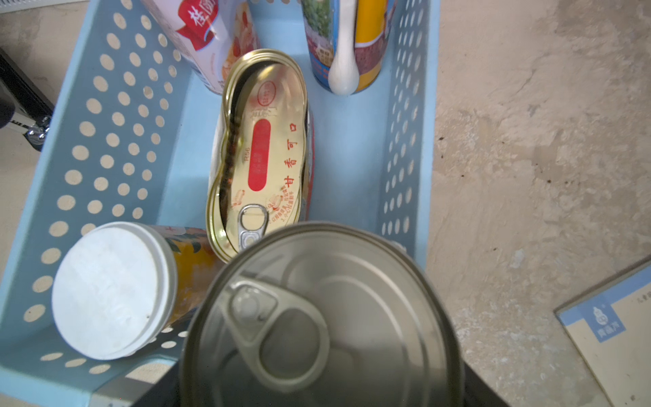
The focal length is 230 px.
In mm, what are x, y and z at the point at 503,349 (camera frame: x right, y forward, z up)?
(136, 171, -103)

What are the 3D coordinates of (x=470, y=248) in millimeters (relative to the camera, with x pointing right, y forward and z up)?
(119, 184, -35)

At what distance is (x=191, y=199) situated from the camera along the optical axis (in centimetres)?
20.5

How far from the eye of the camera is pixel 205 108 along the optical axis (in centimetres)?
21.9

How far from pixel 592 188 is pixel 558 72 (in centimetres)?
9.8

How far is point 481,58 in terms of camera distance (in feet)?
0.683

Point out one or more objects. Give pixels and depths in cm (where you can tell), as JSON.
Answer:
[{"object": "gold oval tin", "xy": [262, 152], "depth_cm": 16.6}, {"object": "wide steel pull-ring can", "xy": [316, 317]}, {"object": "light blue basket", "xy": [116, 134], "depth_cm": 16.4}]

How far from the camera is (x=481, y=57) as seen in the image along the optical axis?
0.684 feet

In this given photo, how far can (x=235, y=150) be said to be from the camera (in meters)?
0.168

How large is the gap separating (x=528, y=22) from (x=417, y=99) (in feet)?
0.610

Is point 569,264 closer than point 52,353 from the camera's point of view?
No

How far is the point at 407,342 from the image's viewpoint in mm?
65

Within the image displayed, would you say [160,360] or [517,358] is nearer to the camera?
[160,360]

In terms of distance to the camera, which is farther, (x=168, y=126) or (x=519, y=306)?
(x=168, y=126)

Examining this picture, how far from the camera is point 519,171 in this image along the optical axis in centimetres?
19.0

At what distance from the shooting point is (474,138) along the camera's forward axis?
0.648 feet

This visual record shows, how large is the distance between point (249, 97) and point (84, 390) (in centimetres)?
18.2

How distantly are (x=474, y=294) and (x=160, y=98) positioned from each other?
295mm
